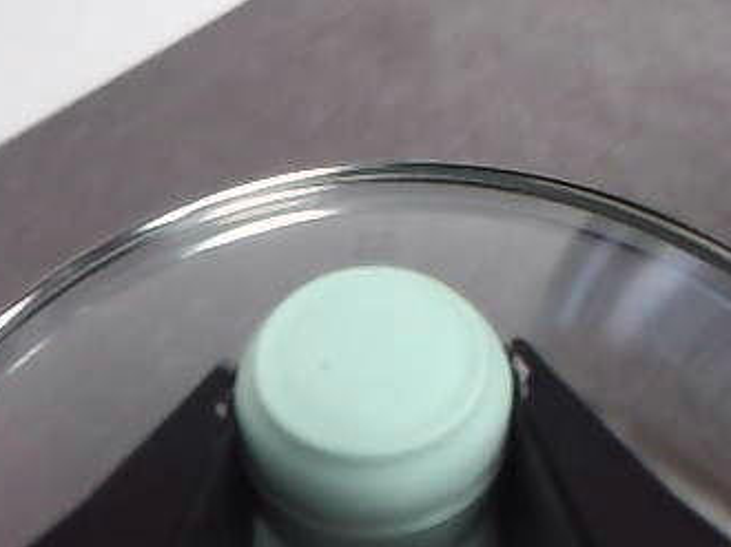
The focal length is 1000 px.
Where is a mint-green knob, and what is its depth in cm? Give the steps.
Location: (375, 377)
Endpoints: (235, 403), (510, 403)
Size in the image = 510 - 235 = 275 px
Real size: about 2.8 cm
Depth = focal length * real size / size in the image = 1000 * 2.8 / 275 = 10.2 cm
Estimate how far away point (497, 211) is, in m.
0.180
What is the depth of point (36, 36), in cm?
62.3
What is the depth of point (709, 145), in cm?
56.8
